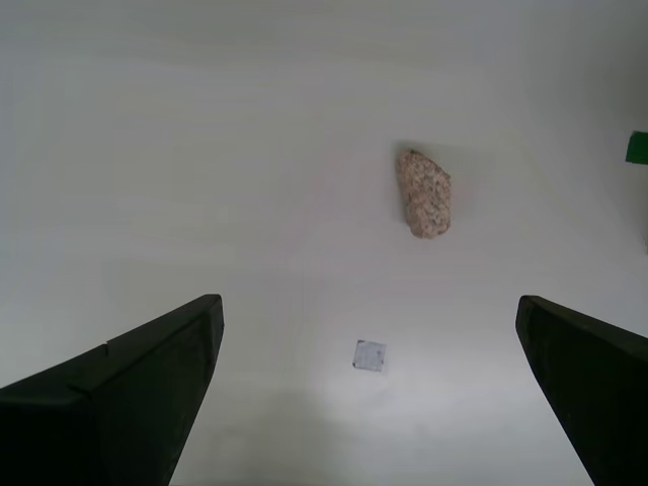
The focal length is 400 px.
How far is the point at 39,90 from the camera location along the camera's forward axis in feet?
0.928

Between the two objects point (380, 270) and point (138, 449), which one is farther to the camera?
point (380, 270)

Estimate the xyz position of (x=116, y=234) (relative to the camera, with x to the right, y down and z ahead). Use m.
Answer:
(-0.164, -0.011, 0.302)

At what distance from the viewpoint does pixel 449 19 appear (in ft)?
0.967

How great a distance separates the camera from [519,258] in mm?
327

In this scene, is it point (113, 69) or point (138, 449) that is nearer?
point (138, 449)

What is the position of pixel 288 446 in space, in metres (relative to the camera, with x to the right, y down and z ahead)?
(-0.037, 0.168, 0.337)

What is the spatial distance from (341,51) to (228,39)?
0.083 meters

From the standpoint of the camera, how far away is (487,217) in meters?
0.321

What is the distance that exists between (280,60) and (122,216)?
167mm

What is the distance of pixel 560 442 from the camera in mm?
351

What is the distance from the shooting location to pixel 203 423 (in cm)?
33.0

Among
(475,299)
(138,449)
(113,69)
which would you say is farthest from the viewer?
(475,299)

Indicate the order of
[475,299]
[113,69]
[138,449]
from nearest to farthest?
[138,449]
[113,69]
[475,299]

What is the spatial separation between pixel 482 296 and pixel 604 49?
0.703ft

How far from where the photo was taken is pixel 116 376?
0.063 m

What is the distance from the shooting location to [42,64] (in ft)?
0.920

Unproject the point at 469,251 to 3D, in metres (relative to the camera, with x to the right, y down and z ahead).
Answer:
(0.112, 0.003, 0.324)

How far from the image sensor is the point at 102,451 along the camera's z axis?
60 millimetres

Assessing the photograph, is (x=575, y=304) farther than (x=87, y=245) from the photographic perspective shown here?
Yes

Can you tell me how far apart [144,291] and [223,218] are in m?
0.085

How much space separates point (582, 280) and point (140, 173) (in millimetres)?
366

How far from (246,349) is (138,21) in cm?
25.7
